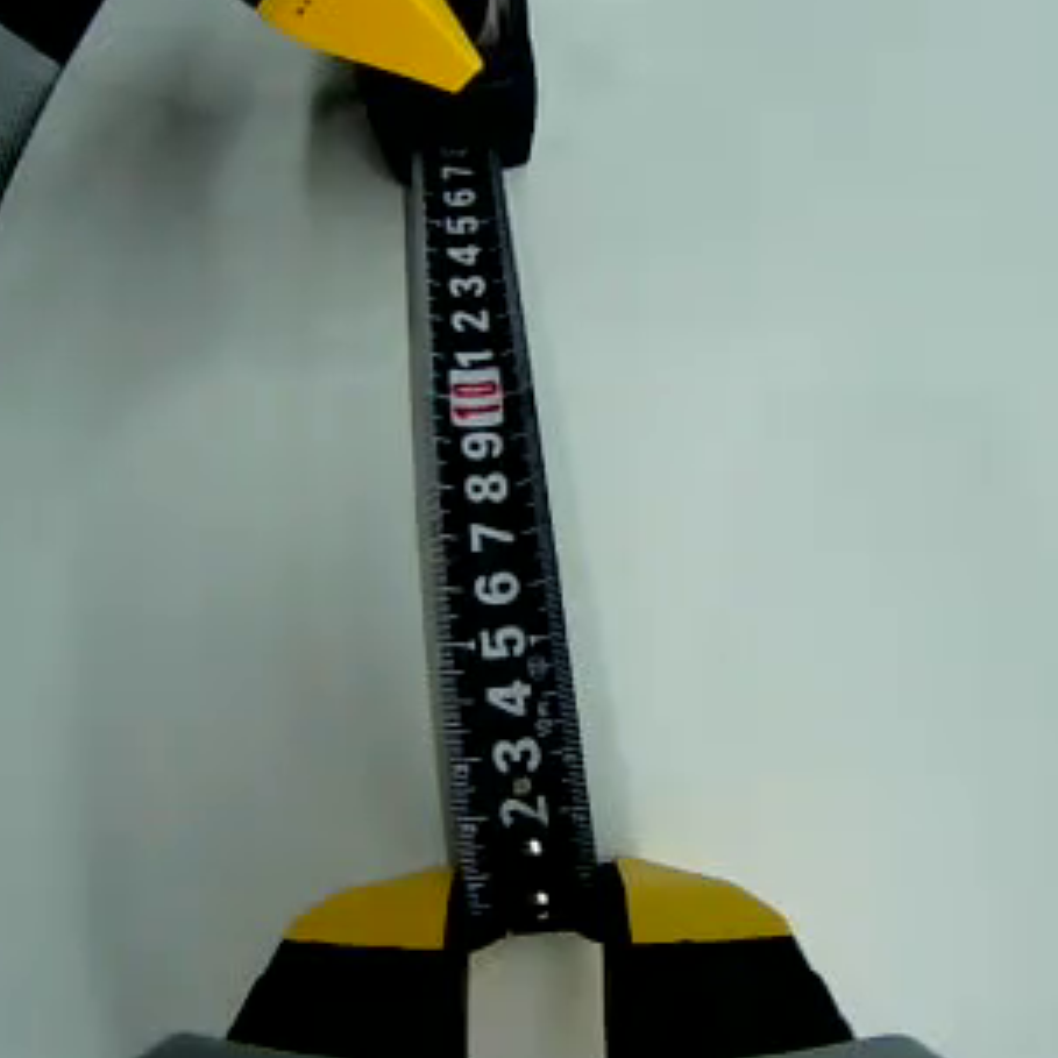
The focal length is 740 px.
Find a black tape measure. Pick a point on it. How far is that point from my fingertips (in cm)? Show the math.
Where the fingertips would meet: pixel (570, 859), depth ≈ 12.5 cm
Black tape measure: pixel (508, 714), depth ≈ 12.0 cm
Forward = object depth − fingertip depth = 12.0 − 12.5 = -0.5 cm
Right of the fingertips ≈ -1.1 cm
Down from the fingertips ≈ -3.0 cm
Distance = √(forward² + right² + down²) = √((-0.5)² + (-1.1)² + (-3.0)²) = 3.2 cm
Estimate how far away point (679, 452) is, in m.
0.153
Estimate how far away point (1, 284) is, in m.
0.190
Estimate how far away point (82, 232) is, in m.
0.193
